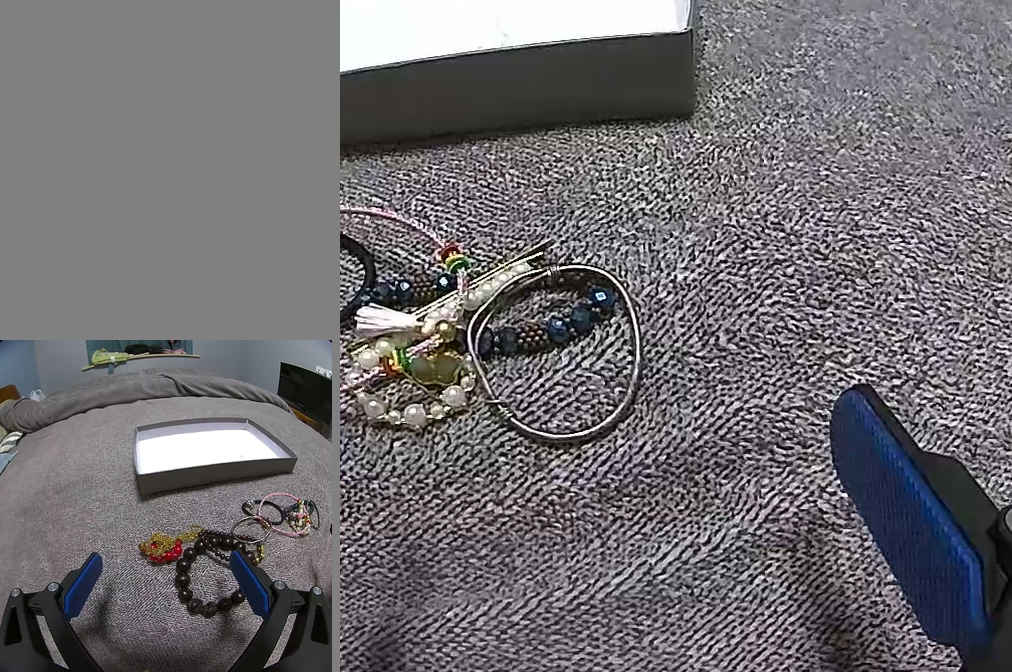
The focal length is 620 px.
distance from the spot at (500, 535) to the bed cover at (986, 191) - 18.7 cm
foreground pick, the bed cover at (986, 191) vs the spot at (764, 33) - the bed cover at (986, 191)
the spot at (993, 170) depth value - 19.9 cm
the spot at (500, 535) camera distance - 14.8 cm
